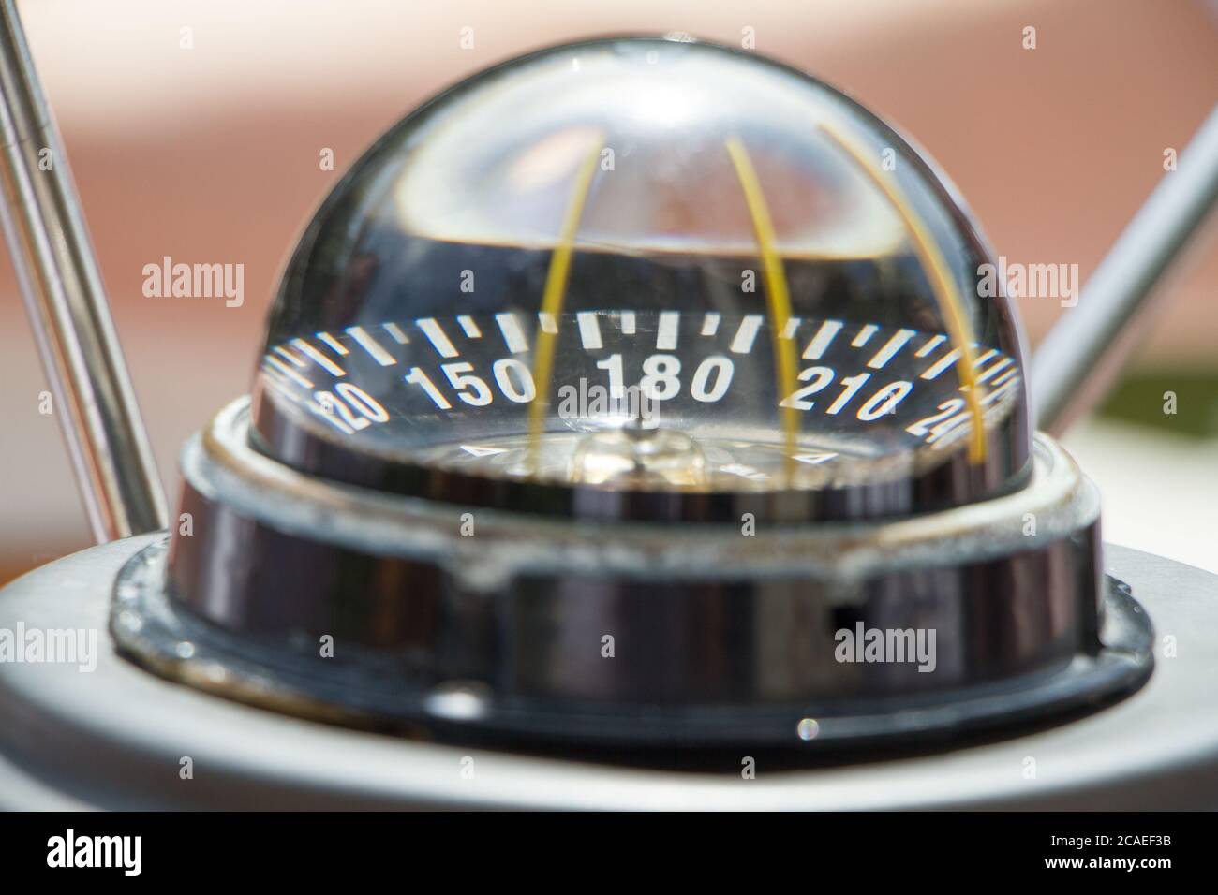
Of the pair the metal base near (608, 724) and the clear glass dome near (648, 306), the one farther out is the clear glass dome.
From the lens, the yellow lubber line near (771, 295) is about 383 millimetres away.
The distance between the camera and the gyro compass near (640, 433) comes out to 381 millimetres.
